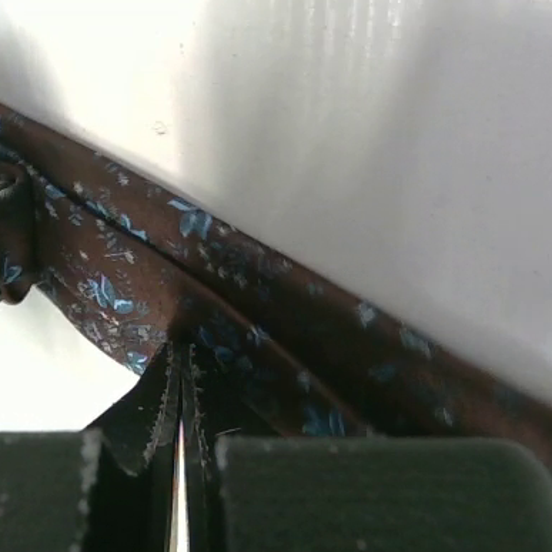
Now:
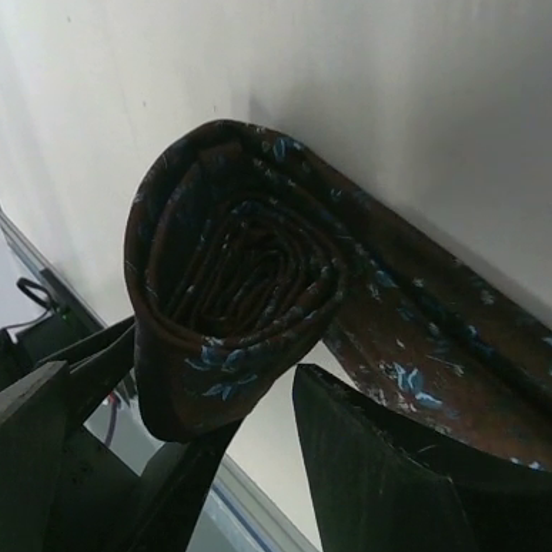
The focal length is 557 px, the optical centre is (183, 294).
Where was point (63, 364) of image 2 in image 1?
on the gripper
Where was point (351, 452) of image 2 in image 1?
on the gripper
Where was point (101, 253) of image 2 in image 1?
out of view
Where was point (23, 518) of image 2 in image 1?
on the gripper
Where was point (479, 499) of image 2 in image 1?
on the gripper
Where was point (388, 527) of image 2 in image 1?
on the gripper
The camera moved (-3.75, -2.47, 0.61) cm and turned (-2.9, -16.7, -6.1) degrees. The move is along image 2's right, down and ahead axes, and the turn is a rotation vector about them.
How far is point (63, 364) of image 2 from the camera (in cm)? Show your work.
Same point in image 1: it moves with the camera, so can't triangulate
Depth ~ 12.4 cm
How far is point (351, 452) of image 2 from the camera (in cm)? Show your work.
Same point in image 1: it moves with the camera, so can't triangulate
Depth ~ 8.3 cm
